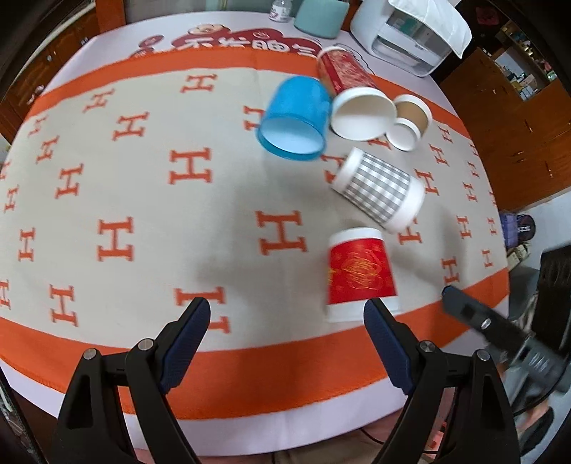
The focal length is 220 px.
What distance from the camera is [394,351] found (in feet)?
0.25

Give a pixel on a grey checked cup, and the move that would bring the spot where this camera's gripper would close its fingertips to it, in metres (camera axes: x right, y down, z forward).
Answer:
[378, 188], offset (0.095, -0.088, 0.073)

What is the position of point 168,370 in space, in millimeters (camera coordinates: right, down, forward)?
(-44, 49, 65)

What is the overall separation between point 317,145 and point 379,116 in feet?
0.40

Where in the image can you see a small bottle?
(280, 11)

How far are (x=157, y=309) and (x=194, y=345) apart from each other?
0.12m

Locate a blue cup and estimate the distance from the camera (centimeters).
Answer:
(294, 118), 19.2 centimeters

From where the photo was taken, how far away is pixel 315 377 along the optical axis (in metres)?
0.20

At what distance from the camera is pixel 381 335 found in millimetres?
92

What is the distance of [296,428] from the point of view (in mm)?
182

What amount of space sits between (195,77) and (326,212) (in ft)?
0.94

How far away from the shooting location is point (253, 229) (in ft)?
0.72

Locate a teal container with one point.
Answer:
[319, 15]

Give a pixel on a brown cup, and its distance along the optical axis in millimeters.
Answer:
(410, 121), 258 millimeters

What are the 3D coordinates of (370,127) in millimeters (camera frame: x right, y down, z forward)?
(125, -165, 270)

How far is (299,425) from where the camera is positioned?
184 millimetres

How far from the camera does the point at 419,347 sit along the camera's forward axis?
0.07 m

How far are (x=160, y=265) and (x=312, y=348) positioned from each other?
17.4 centimetres

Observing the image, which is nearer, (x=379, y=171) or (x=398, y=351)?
(x=398, y=351)

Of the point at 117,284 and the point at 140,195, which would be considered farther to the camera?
the point at 140,195

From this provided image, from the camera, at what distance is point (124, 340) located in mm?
162

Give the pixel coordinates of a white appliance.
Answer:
[403, 32]

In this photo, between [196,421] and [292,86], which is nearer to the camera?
[196,421]
